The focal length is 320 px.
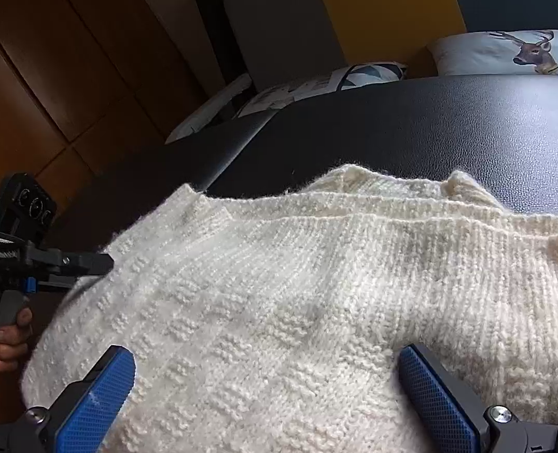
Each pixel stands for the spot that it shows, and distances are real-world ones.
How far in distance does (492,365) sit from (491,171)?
14.6 centimetres

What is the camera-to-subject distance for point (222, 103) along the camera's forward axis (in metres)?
1.00

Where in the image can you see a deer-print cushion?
(525, 55)

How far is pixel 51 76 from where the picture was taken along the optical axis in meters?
0.79

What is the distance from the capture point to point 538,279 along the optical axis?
113 millimetres

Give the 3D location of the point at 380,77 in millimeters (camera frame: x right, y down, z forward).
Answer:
(251, -371, 701)

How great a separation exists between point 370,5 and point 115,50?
911mm

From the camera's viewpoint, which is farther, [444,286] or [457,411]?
[444,286]

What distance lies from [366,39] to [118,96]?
2.885ft

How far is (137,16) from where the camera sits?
100.8 centimetres

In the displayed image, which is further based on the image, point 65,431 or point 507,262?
point 507,262

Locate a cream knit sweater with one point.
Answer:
(318, 314)

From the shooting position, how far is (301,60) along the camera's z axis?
0.93 metres

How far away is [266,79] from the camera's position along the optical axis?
1.05 m

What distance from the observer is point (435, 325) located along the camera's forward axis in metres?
0.12

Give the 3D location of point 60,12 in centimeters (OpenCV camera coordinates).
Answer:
(-77.3, -80.2, 75.6)

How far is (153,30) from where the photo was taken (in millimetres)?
1083

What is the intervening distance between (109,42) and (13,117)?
1.522 ft

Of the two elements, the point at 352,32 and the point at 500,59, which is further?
the point at 352,32
